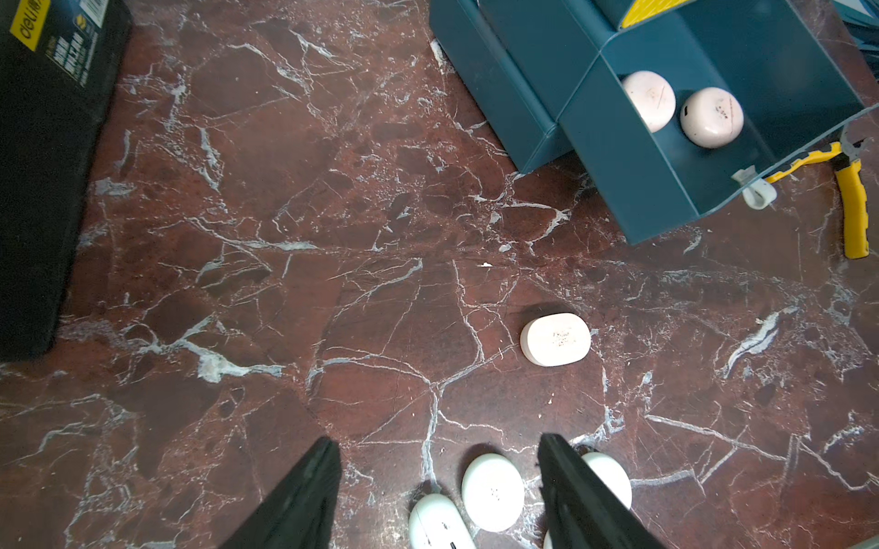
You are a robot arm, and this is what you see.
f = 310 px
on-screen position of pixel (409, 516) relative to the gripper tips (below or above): Below
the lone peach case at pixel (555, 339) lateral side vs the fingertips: Right
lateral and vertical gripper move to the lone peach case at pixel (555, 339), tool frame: 10.1 cm to the right; 8.0 cm down
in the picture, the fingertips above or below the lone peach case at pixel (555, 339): Below
